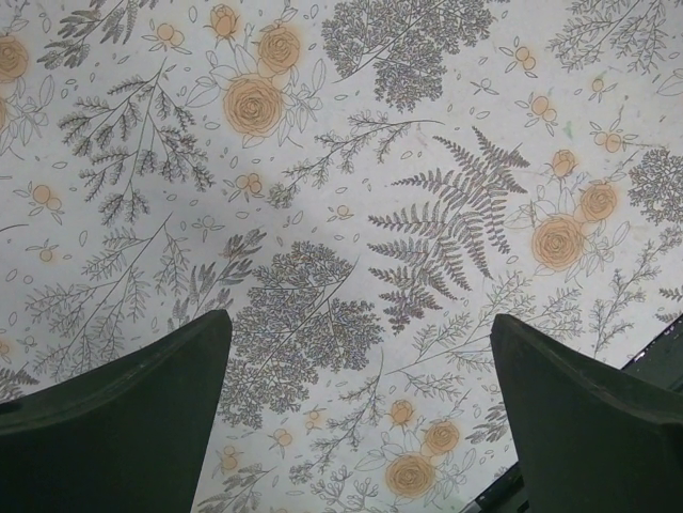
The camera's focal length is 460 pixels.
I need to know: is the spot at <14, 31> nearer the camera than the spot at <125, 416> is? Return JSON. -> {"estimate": false}
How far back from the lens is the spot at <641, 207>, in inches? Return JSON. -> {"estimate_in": 12.8}
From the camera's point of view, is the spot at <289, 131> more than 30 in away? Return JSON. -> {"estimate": false}
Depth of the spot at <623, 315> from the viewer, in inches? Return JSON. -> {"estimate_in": 13.3}
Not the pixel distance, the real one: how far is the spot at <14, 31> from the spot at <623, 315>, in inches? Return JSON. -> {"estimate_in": 18.5}
